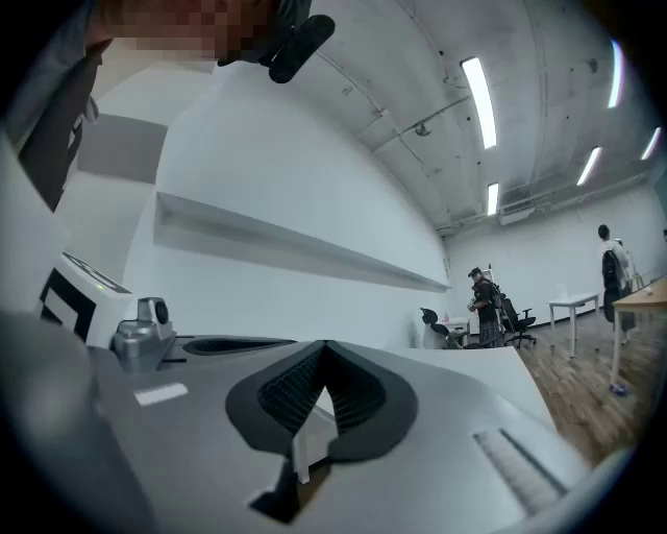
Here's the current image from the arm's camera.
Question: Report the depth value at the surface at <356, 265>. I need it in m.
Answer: About 1.290 m.

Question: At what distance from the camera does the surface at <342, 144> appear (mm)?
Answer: About 1392 mm.

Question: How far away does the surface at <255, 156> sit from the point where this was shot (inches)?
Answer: About 28.0 in.

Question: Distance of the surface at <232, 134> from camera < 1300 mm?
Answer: Yes.

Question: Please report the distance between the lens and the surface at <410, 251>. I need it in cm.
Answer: About 182.3 cm.

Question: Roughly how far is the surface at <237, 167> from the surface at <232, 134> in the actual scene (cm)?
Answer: About 26.7 cm.

